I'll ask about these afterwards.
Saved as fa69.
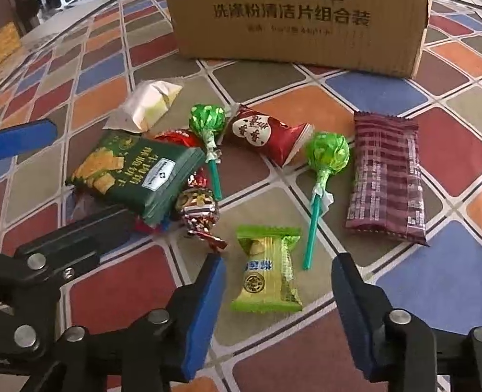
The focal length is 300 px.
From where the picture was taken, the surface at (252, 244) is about 5.4 inches away.
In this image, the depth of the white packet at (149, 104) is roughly 8.2 inches.
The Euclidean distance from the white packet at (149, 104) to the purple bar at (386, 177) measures 6.7 inches.
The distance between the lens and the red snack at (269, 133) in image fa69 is 6.7 inches.
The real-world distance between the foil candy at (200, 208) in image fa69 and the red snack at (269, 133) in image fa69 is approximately 2.4 inches.
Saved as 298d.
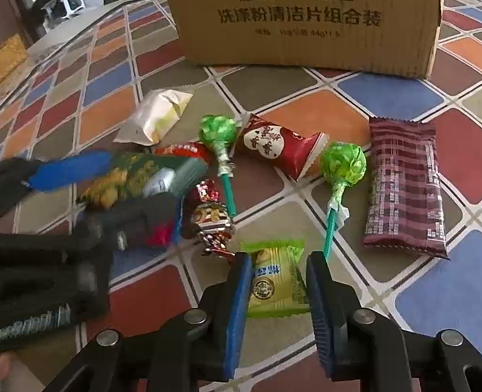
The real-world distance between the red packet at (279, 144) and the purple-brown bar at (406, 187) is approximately 2.9 inches.
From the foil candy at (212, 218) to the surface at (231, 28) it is 6.9 inches.
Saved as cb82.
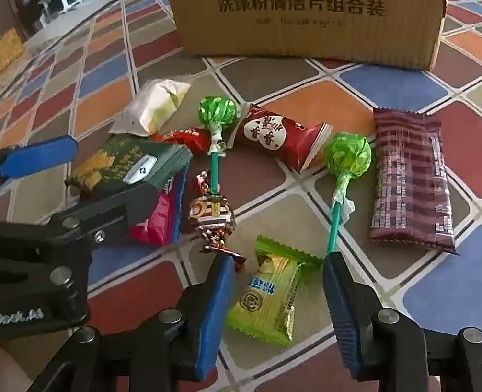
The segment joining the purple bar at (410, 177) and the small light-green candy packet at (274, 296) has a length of 3.6 inches.
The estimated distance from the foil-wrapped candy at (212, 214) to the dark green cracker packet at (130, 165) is 2.2 inches.
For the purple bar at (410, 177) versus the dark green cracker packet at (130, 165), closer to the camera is the purple bar.
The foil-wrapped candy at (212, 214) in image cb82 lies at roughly 5.5 inches from the camera.
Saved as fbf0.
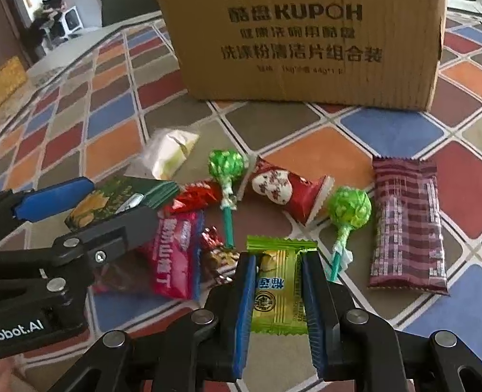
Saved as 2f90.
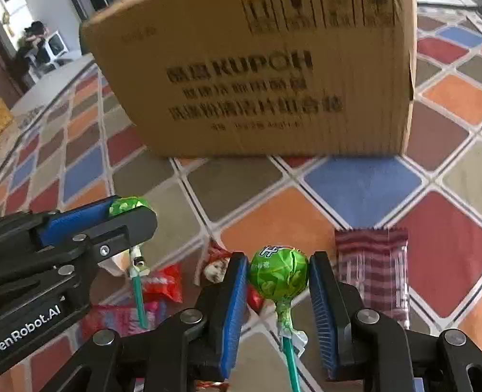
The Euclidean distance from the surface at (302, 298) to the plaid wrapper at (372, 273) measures 1.7 inches.
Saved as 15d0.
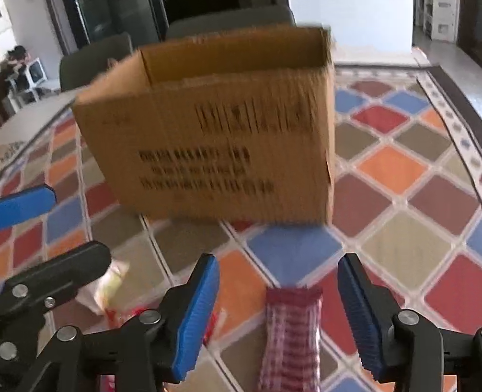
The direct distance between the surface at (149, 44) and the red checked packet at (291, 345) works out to 73.0 inches.
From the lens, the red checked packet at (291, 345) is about 7.6 inches away.
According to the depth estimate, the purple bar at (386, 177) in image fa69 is 5.9 inches from the camera.
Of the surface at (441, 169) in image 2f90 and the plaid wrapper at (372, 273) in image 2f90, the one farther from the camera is the surface at (441, 169) in image 2f90.
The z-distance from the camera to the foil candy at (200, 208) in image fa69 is 5.9 inches.
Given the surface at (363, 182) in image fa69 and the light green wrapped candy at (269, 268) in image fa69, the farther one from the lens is the surface at (363, 182) in image fa69.
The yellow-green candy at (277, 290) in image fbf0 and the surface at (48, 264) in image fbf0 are 3.4 inches apart.
